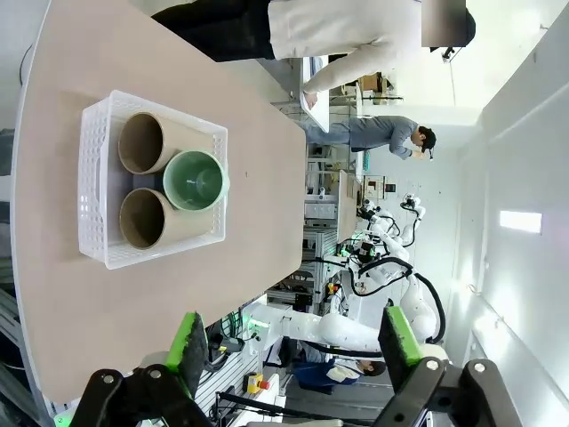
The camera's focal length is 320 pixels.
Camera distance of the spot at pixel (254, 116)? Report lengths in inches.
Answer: 33.7
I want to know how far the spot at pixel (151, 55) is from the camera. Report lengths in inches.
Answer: 18.2
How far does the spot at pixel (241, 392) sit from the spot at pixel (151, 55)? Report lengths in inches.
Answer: 46.8
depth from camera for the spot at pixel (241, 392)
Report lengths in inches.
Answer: 45.2
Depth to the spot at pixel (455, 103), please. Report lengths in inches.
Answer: 152.8
